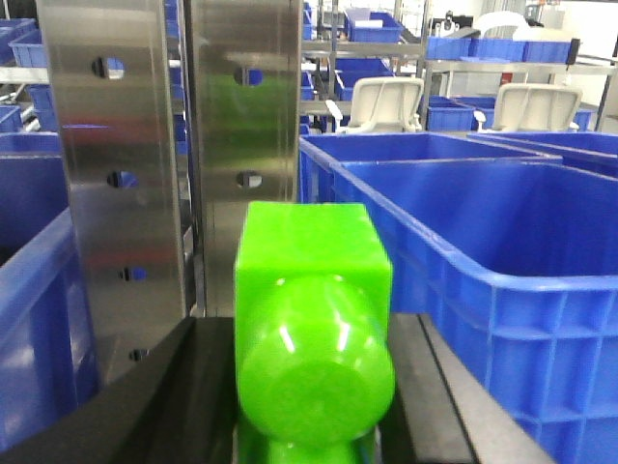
what is distance of the blue plastic bin seen at 541,320 to the camera
Give it in centimetres. No need to be exact. Just the number.
Answer:
24
Say the depth of the glossy green plastic block seen at 314,251. Give it in centimetres. No need to be exact. Just the number.
Answer:
9
At what distance from the camera does the surface at 173,323 appear? Give it in centimetres. No need to be exact. Just the number.
Answer:
25
Which is the closer of the two, the surface at 103,213 or the surface at 574,250?
Answer:
surface at 103,213
Let me know the depth of the surface at 168,248. Give it in centimetres. No need to be exact. Just the number.
Answer:
23
Find the distance between the surface at 29,431 and the camera. Give it in centimetres. No need to be exact. Just the number.
Answer:
25
I want to know how far the surface at 406,435 is from the camera. Give it in centimetres. No need to be exact. Just the number.
Answer:
8
